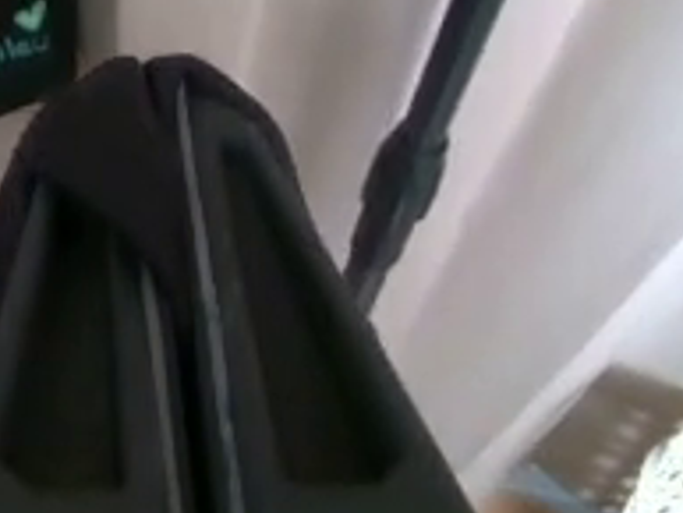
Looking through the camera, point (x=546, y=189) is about 96.4 centimeters away.
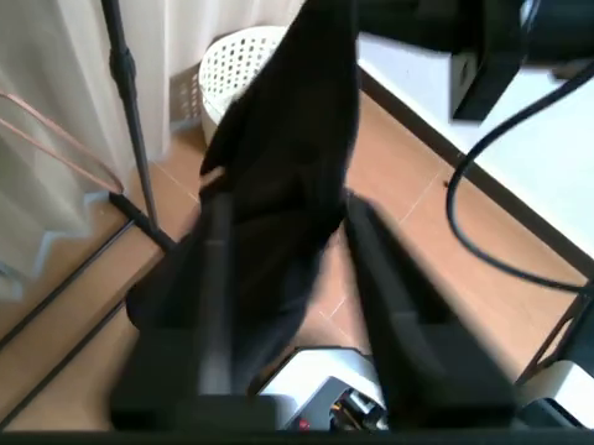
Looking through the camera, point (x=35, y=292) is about 116.8 centimeters away.
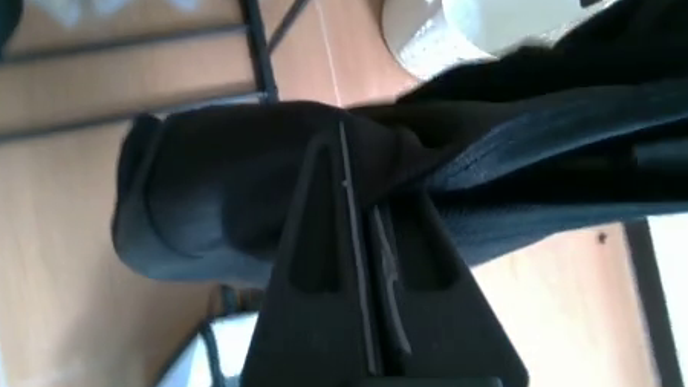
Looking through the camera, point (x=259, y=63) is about 121.1 centimeters away.
